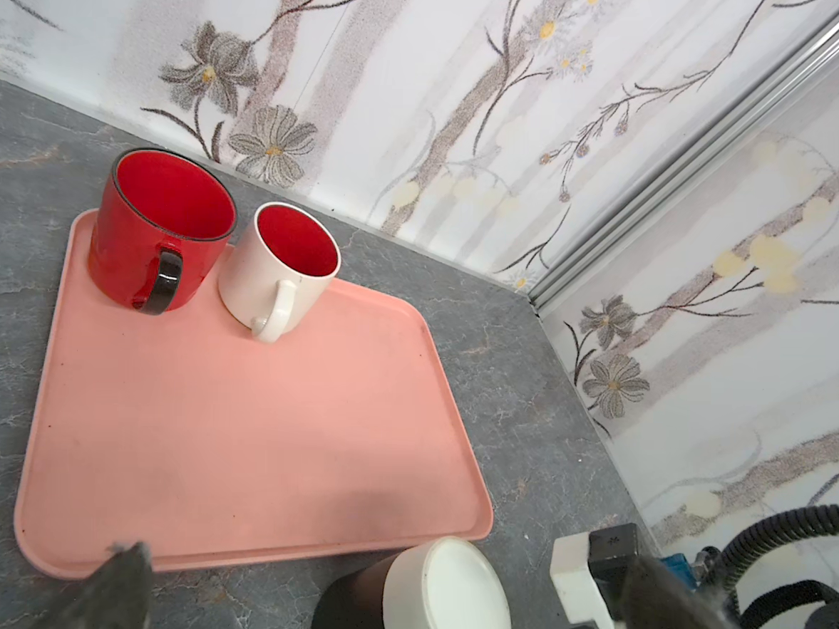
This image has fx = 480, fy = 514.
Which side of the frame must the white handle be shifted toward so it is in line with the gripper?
right
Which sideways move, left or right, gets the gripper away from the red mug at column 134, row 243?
right
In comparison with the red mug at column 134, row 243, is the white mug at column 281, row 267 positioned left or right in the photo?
right
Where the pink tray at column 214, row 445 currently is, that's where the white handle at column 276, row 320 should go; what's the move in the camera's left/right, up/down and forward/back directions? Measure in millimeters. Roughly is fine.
37 millimeters left, 82 millimeters down, 33 millimeters back
